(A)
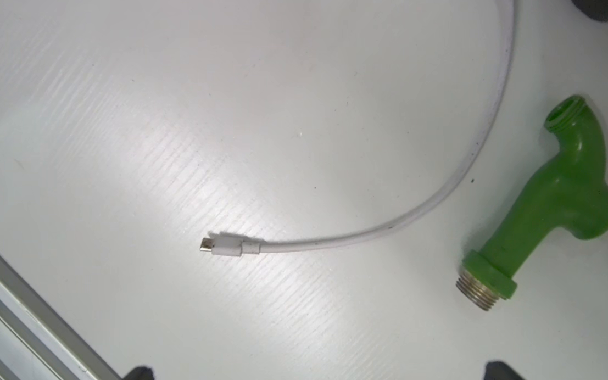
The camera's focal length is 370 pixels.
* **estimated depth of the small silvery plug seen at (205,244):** 21.7 centimetres
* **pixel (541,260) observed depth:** 19.7 centimetres
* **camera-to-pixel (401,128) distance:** 19.5 centimetres
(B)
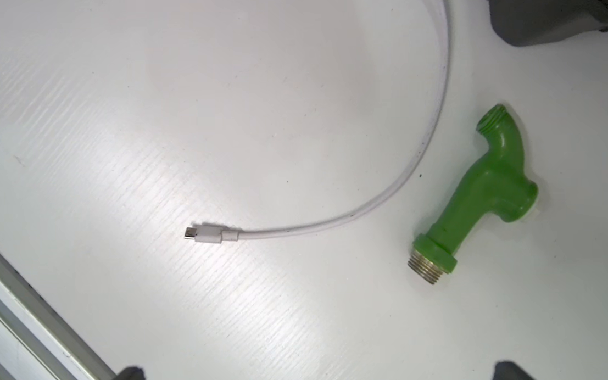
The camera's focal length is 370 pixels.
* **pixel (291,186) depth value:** 23.8 centimetres
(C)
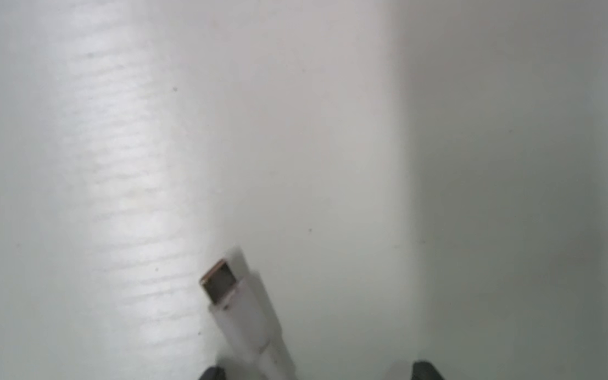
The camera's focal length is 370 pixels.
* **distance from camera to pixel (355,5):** 8.3 centimetres
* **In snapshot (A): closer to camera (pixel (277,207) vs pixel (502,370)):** Pixel (502,370)
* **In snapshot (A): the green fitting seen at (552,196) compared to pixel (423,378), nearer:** The green fitting seen at (552,196)
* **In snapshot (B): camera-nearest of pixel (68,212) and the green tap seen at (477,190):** The green tap seen at (477,190)
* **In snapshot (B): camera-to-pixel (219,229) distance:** 24.2 centimetres
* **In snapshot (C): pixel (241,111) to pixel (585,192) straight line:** 9.1 centimetres
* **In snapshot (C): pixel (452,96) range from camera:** 8.8 centimetres
